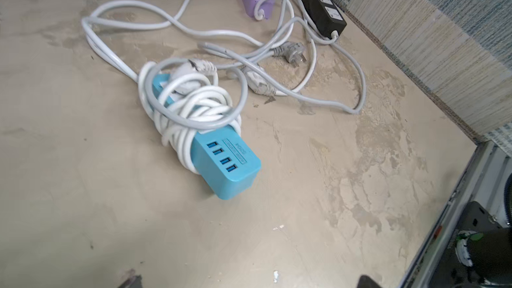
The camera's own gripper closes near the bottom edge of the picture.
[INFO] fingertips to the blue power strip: 130 millimeters.
